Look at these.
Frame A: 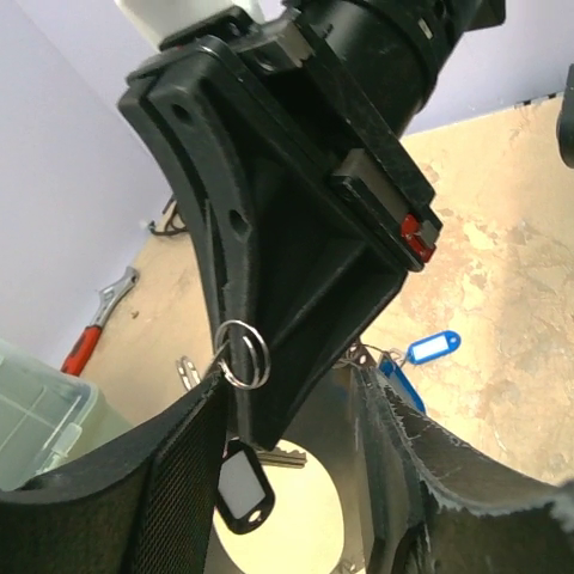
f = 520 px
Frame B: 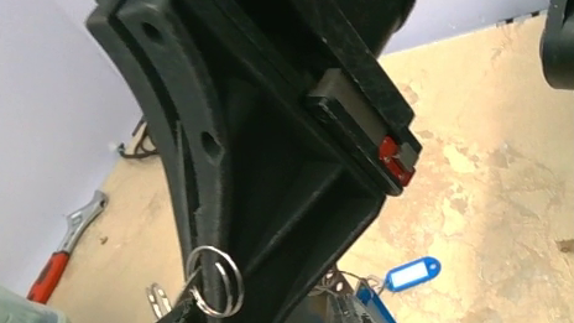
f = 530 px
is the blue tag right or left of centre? right
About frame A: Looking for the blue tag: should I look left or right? right
